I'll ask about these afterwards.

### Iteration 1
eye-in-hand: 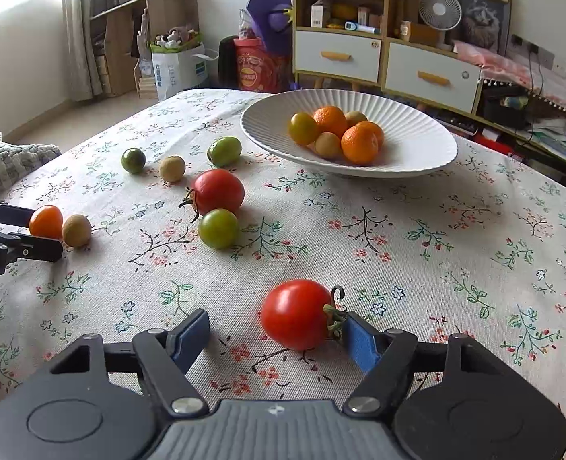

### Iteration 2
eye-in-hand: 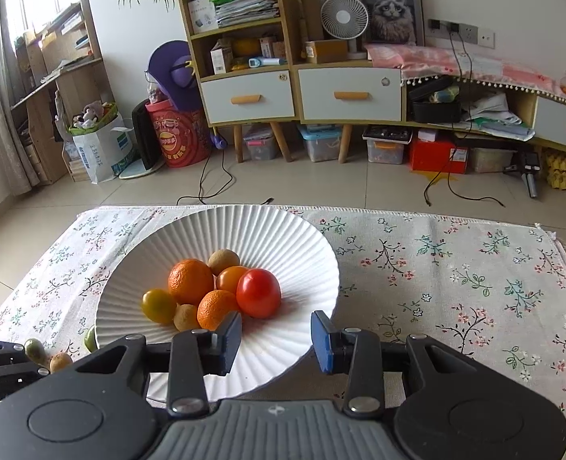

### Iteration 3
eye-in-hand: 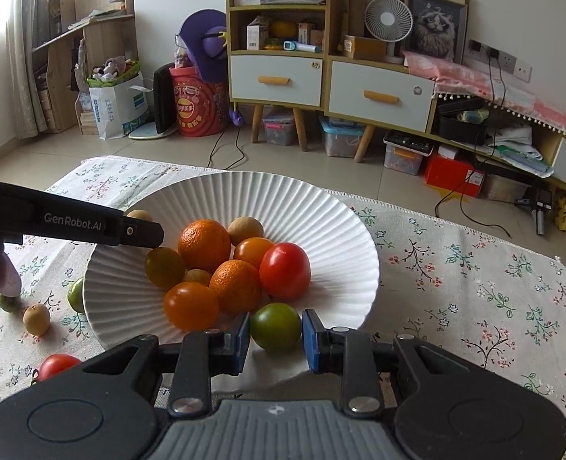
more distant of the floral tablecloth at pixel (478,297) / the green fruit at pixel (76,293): The floral tablecloth
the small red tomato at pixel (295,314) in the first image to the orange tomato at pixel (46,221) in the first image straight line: 224 millimetres
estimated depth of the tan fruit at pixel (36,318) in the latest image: 170 millimetres
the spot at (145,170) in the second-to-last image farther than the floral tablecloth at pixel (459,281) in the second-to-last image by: 1141 millimetres
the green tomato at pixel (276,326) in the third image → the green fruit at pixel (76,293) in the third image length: 171 millimetres
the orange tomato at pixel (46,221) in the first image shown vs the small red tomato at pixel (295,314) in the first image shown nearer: The small red tomato
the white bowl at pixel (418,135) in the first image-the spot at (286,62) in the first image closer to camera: The white bowl at pixel (418,135) in the first image
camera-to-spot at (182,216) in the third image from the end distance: 227 millimetres
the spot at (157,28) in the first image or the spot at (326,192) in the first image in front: The spot at (326,192) in the first image
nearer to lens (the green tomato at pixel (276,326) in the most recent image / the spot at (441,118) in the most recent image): The green tomato at pixel (276,326) in the most recent image
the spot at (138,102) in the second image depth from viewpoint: 1428 millimetres
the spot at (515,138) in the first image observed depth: 864 millimetres
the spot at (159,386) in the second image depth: 161 millimetres
